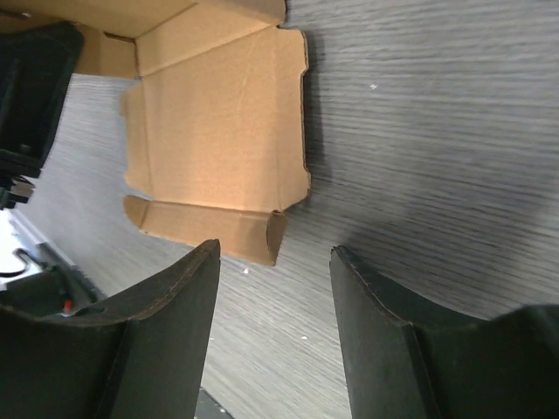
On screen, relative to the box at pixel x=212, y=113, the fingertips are lower.
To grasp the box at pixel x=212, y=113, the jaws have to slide left.
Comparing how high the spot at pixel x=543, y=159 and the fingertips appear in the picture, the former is higher.
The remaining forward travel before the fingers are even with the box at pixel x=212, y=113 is 0.075 m.
